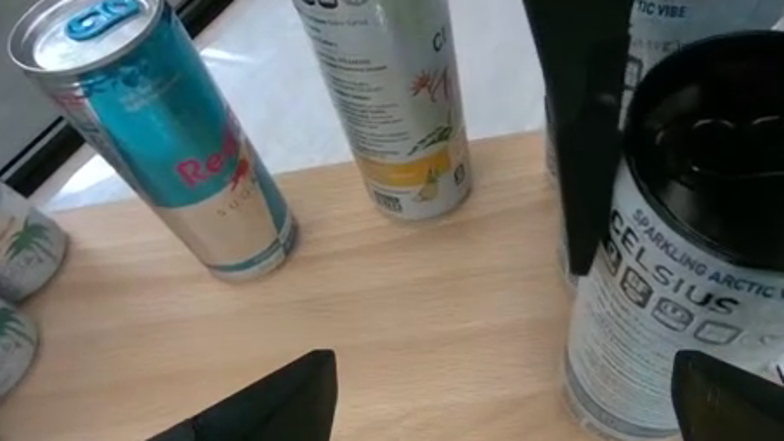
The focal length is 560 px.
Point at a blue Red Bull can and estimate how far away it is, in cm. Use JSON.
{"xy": [103, 49], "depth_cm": 18.1}
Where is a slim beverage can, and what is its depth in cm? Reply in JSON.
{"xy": [368, 0], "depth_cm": 18.5}
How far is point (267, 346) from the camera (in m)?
0.268
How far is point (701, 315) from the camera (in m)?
0.113
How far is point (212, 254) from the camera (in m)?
0.265
